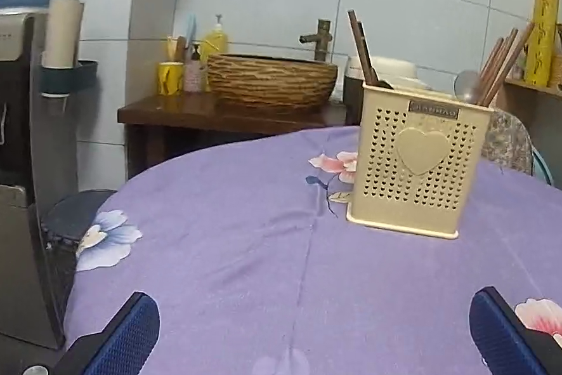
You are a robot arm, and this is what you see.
Query: Judging from the image, how far is the woven basin located at (240,78) from the cream plastic utensil caddy located at (420,141)?
Result: Estimated: 68.1 cm.
Query: Before the grasp: does the cream plastic utensil caddy located at (420,141) fit within a 8.7 cm grip aperture? Reply YES or NO.
Result: NO.
